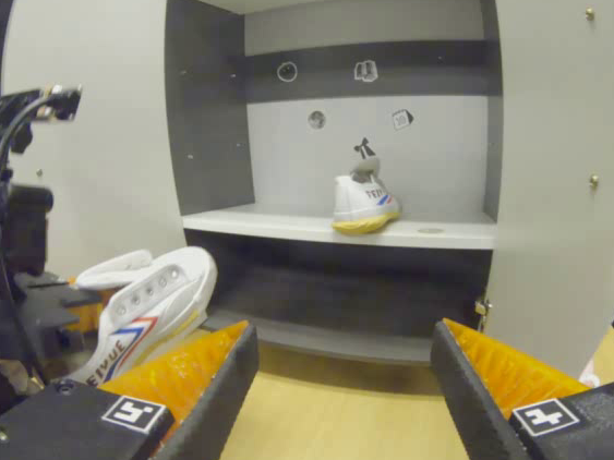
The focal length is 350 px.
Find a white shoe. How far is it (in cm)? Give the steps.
Position in the image: (368, 206)
Opposite edges: (334, 212), (385, 188)
Size in the image = sqrt((385 - 334)**2 + (212 - 188)**2) = 56 px
Physical size ~ 6.9 cm
Distance = focal length * physical size / size in the image = 350 * 6.9 / 56 = 43.1 cm
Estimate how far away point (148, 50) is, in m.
0.39
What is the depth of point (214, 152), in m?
0.58
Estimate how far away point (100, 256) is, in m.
0.34
